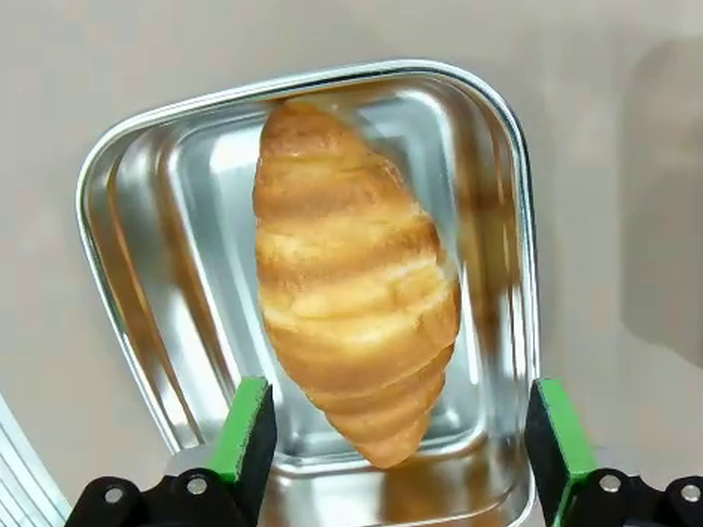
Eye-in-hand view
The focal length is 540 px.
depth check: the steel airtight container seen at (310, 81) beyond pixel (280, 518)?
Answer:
no
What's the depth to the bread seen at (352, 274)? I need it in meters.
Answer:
0.161 meters
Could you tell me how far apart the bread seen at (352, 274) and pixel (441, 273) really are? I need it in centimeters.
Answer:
3.0 centimeters
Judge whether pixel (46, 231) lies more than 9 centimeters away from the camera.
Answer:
yes
